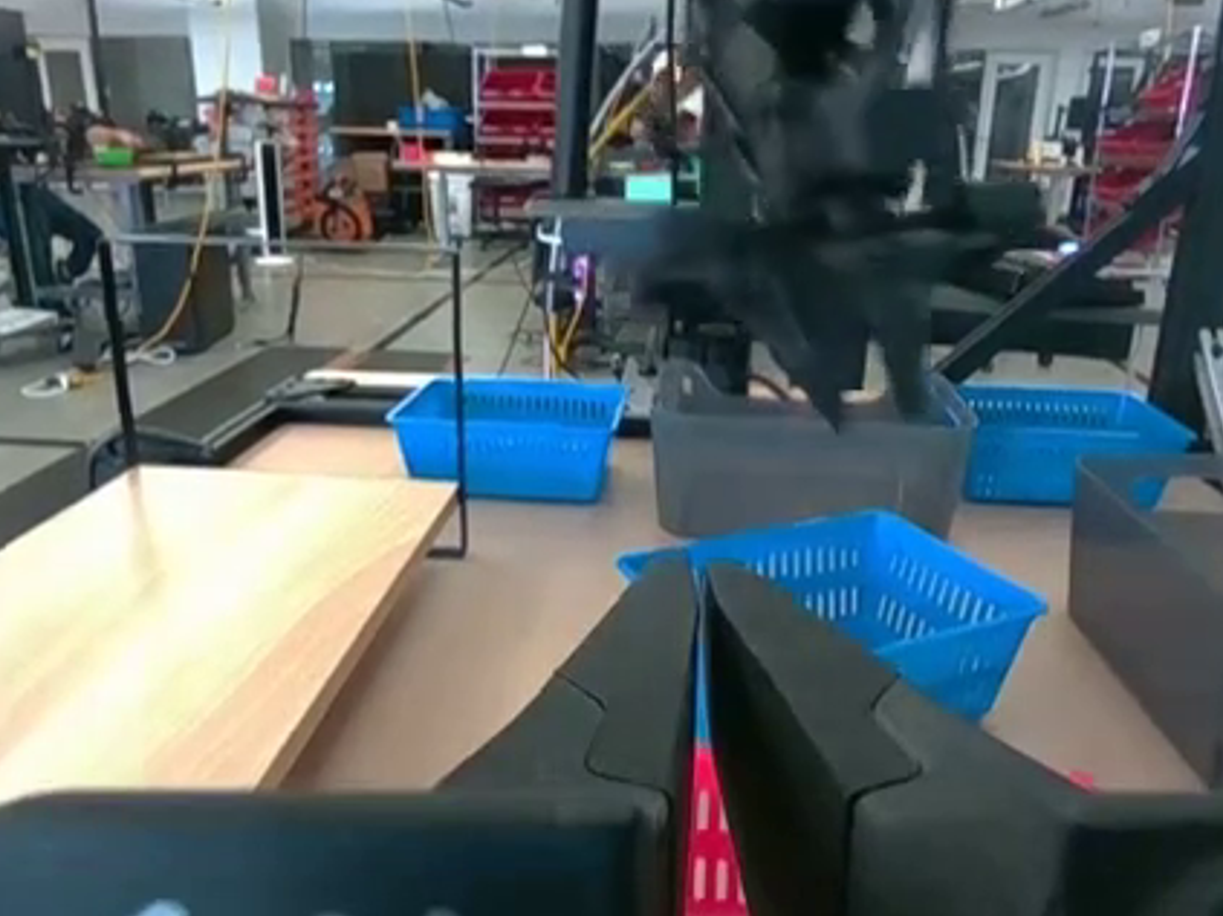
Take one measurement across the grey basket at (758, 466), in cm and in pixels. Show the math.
Physical span ≈ 19.0 cm
Edge pixels: (654, 449), (970, 449)
Apparent span = 970 - 654 = 316 px
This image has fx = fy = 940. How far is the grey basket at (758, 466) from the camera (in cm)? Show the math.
Depth = focal length × physical span / apparent span = 940 × 19.0 / 316 = 56.5 cm
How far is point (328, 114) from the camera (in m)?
3.73
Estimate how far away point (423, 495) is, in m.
0.53
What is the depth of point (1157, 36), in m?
3.20
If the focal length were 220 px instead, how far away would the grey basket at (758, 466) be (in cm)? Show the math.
Depth = focal length × physical span / apparent span = 220 × 19.0 / 316 = 13.2 cm
